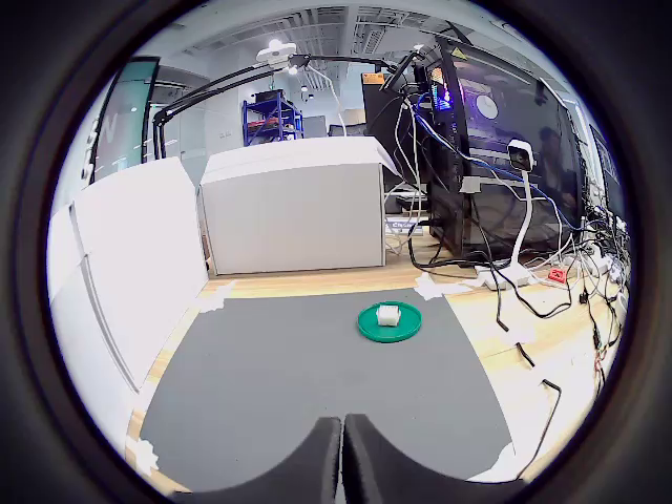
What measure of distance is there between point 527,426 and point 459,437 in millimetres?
85

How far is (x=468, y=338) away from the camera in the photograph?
0.328m

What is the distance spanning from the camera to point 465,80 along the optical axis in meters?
0.371

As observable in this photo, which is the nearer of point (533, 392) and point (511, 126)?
point (533, 392)

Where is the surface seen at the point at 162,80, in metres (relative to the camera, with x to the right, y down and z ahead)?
(-2.127, -2.170, 1.908)

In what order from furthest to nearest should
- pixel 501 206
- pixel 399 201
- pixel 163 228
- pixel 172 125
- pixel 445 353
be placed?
pixel 172 125 > pixel 399 201 > pixel 501 206 > pixel 163 228 > pixel 445 353

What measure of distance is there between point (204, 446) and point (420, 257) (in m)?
0.526

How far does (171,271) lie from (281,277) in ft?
0.712

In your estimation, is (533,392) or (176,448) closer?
(176,448)

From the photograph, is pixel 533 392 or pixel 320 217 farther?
pixel 320 217

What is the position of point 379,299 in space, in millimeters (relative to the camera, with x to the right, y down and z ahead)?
(60, 59, 443)

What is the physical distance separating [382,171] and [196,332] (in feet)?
1.338

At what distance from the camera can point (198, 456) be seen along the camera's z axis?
0.559 feet

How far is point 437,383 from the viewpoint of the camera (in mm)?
268

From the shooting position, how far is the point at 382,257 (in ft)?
1.806

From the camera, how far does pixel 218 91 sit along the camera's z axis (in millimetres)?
449

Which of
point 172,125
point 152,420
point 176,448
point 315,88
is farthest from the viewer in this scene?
point 315,88

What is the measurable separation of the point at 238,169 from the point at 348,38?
439.5 centimetres

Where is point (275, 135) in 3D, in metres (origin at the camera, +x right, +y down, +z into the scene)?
(-0.932, -1.829, 3.928)

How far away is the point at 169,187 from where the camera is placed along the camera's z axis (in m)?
0.402

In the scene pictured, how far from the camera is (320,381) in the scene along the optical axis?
0.292 metres

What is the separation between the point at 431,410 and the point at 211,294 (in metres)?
0.421

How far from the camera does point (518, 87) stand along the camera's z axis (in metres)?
0.354
